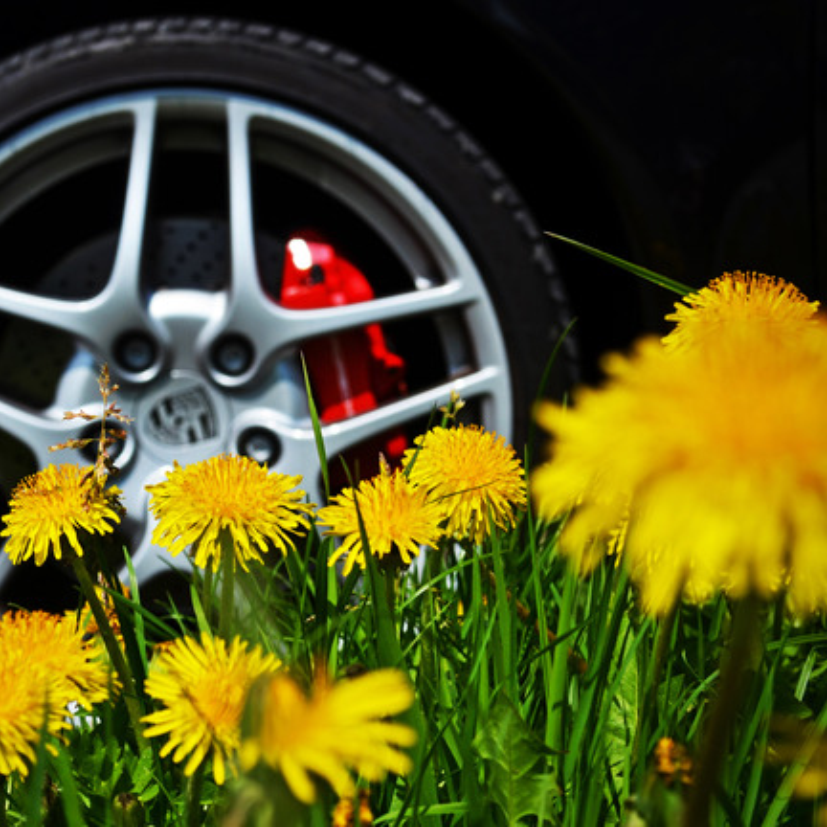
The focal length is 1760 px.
[request] For the wheel center cap, is its width over 0.03 metres? Return a boolean.
[reply] true
[request] Estimate the real-world distance between the red brake caliper @ (345, 353) and the wheel spoke @ (133, 219). Answer in m. Roughly is fine.
[reply] 0.2 metres
[request] real length of the wheel spoke @ (133, 219) (m)? Roughly is fine.
[reply] 0.2 metres
[request] what depth is the wheel spoke @ (133, 219) at
Answer in m. Roughly is fine.
[reply] 1.4 metres
